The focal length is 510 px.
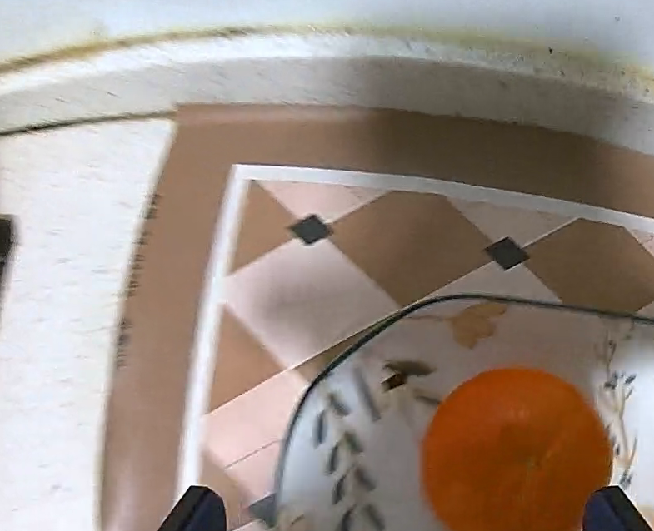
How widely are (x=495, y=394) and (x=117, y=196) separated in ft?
0.653

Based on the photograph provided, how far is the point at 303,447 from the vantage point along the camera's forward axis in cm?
17.5

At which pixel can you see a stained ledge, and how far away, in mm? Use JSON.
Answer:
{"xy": [481, 60], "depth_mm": 188}

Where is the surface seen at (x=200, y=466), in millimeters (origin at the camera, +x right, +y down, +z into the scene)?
(-56, 83, 203)

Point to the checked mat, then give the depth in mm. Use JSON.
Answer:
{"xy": [314, 218], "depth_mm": 223}

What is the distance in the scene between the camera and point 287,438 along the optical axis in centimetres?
17.4

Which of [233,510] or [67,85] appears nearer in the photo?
[233,510]

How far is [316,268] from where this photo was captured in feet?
0.712

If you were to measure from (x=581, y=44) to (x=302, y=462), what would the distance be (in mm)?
196

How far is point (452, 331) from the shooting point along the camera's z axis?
0.183 m

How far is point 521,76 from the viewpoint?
18.8 cm

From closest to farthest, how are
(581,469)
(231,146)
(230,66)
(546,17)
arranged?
(581,469) → (546,17) → (230,66) → (231,146)

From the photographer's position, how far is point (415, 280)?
8.26 inches

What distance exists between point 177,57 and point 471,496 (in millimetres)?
212

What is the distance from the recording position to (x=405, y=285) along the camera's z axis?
0.689 feet

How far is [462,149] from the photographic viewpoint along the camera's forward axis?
0.221 metres

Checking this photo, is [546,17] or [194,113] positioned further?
[194,113]

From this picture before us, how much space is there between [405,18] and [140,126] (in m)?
0.143

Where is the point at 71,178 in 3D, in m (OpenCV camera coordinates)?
(-0.138, -0.051, 0.251)
